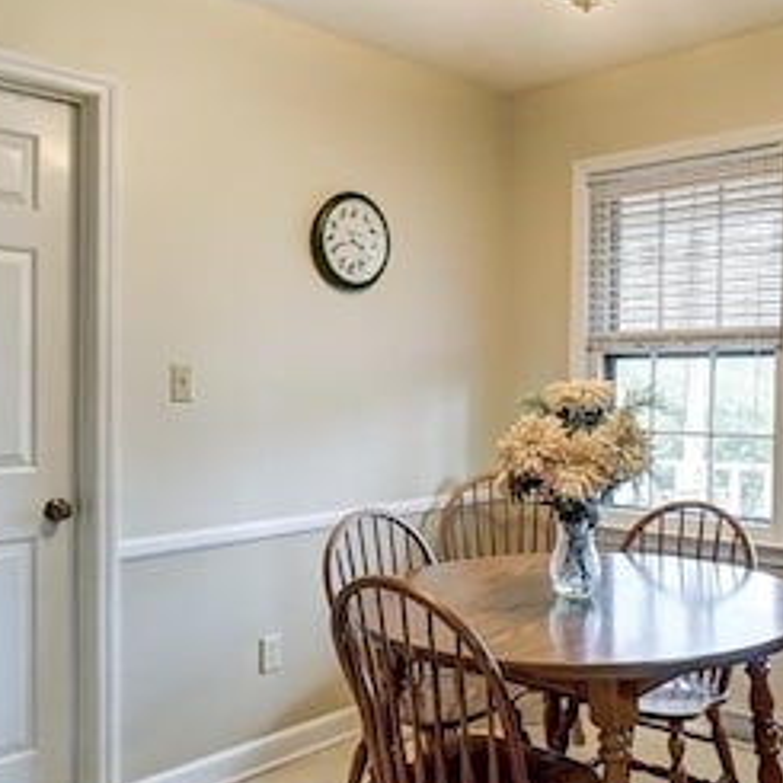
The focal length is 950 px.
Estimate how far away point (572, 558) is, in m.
2.316
